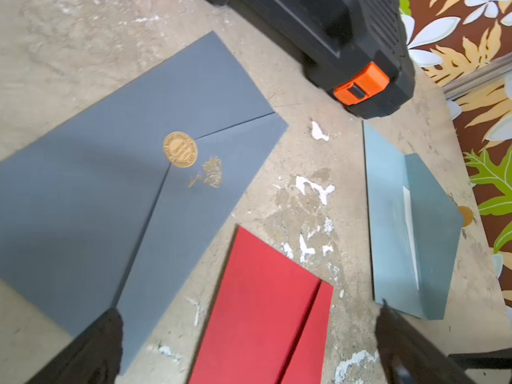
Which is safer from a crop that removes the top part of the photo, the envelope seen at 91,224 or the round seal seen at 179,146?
the envelope

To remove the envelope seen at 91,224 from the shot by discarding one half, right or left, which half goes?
left

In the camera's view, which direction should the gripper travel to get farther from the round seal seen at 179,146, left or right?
right

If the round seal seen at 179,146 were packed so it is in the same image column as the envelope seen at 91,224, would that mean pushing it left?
yes

